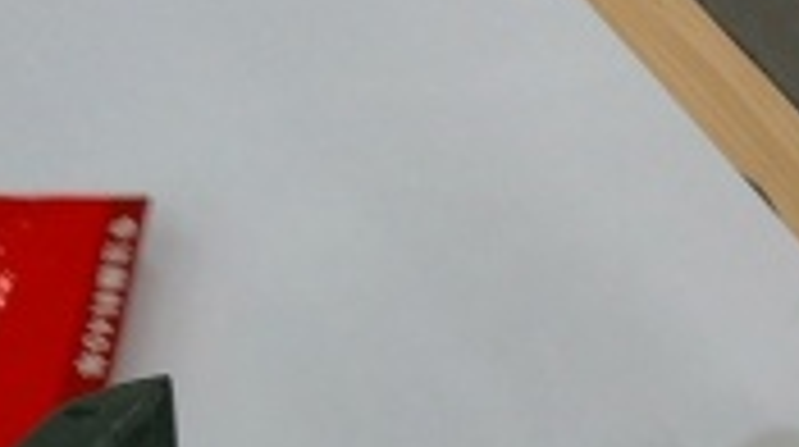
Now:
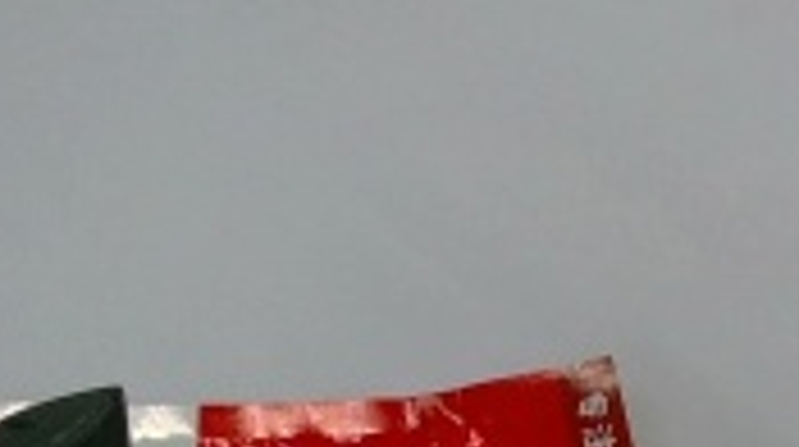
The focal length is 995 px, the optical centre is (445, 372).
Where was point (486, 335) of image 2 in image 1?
[87, 166]
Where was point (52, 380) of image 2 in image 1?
out of view
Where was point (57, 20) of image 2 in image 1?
out of view
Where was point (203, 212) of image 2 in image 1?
out of view
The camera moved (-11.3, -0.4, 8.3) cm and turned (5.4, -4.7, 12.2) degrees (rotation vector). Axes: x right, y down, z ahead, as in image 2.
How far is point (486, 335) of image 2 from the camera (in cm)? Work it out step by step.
Match in image 1: (87, 166)
Lens distortion: small
Without the rotation = (87, 166) rotated by (-5.4, 4.7, -12.2) degrees = (156, 334)
Parallax in x = 156 - 486 = -330 px
Pixels from centre = 156 - 445 = -289 px
Depth = (focal length * move right - pixels from centre * move ahead) / parallax = (995 * (-11.3) - (-289) * 8.3) / (-330) = (-11243.5 - (-2398.7)) / (-330) = -8844.8 / (-330) = 26.8 cm
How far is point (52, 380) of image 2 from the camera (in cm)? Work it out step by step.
Match in image 1: out of view, so can't triangulate
Estimated depth ~ 24.0 cm
